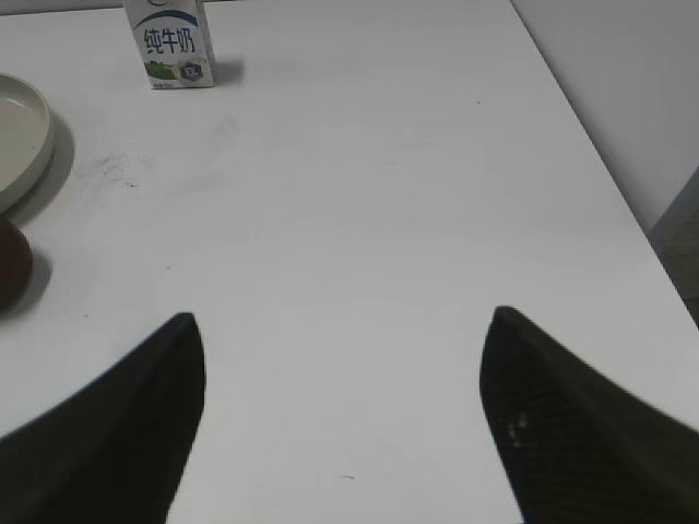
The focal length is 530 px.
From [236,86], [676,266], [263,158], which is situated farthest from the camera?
[236,86]

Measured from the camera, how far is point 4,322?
402 mm

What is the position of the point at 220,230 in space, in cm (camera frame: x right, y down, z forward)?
(-10.8, -0.9, 44.0)

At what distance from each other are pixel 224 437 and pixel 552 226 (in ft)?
0.93

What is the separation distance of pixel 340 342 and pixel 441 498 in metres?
0.12

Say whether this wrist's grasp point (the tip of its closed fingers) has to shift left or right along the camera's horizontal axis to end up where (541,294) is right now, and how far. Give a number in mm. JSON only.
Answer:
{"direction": "right", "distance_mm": 135}

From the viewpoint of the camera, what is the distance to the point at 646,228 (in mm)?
430

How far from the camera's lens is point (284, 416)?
1.131ft

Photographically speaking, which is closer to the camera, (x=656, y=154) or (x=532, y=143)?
(x=656, y=154)

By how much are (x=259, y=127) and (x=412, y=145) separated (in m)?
0.15

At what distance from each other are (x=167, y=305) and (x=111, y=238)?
8.9cm

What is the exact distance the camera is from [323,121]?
51.5cm

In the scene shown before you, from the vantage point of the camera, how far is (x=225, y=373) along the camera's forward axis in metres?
0.36

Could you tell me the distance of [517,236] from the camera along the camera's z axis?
1.357 ft

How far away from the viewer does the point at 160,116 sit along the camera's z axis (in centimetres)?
53.5

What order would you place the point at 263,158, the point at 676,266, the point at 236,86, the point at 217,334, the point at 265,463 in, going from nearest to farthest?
the point at 265,463 < the point at 217,334 < the point at 676,266 < the point at 263,158 < the point at 236,86

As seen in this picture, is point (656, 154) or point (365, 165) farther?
point (365, 165)

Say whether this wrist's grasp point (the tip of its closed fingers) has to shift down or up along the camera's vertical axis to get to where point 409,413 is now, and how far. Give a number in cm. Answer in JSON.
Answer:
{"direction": "down", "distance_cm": 8.2}

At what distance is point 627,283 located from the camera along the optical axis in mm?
382

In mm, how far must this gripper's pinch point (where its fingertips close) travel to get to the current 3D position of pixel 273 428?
243

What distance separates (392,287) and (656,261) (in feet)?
0.63

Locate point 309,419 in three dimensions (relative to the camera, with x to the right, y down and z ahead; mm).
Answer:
(-27, 113, 342)

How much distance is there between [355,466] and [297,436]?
4.1 centimetres

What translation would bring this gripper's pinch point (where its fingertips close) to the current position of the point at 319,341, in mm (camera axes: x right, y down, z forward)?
(-22, 44, 252)

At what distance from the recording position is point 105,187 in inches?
18.90

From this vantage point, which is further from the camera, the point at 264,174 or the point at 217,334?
the point at 264,174

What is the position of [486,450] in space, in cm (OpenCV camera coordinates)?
(8.0, 12.4, 32.0)
